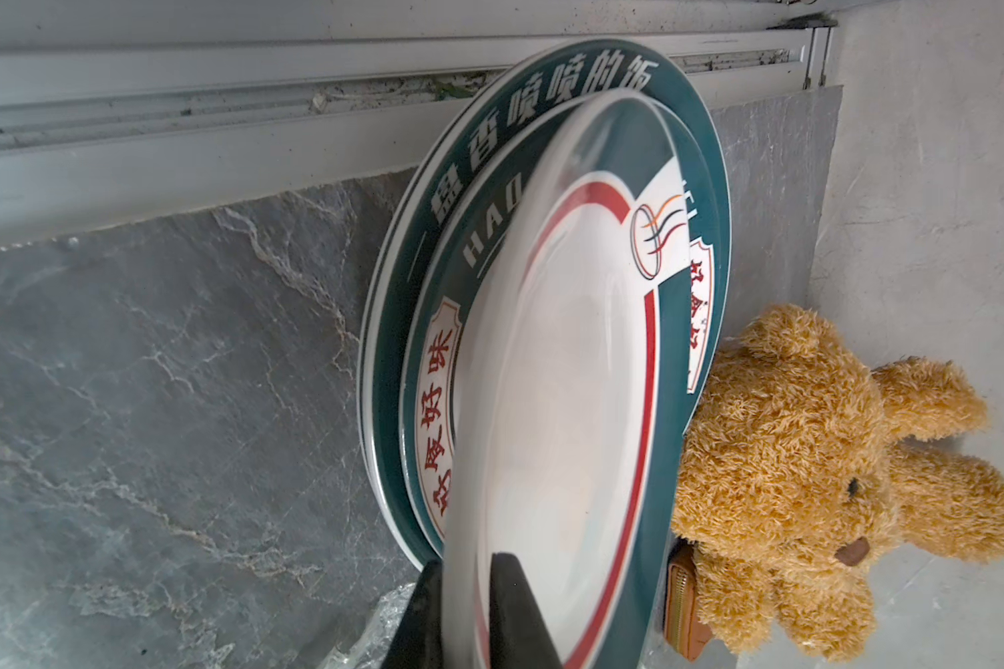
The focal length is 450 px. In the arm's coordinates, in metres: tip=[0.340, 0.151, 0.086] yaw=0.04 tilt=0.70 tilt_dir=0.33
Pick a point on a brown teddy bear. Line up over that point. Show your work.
Brown teddy bear: pixel (809, 489)
Where the gripper would land: (337, 457)
Error right in the image ≈ 0.194 m
Error up in the image ≈ -0.050 m
Image right, in the arm's axes = (cos(yaw), sin(yaw)) = (cos(0.04), sin(0.04)) = (0.999, 0.040)
Image up, in the arm's axes = (-sin(yaw), cos(yaw)) = (-0.040, 0.999)
Move = error right × image right + error up × image up = 0.194 × (0.999, 0.040) + (-0.050) × (-0.040, 0.999) = (0.196, -0.042) m
Target = tip + move = (0.340, 0.151) + (0.196, -0.042) = (0.536, 0.109) m
Length of the move = √(0.196² + (-0.042)²) = 0.200 m
Lined up before moving (within 0.02 m)? 0.200 ≥ 0.02, so no
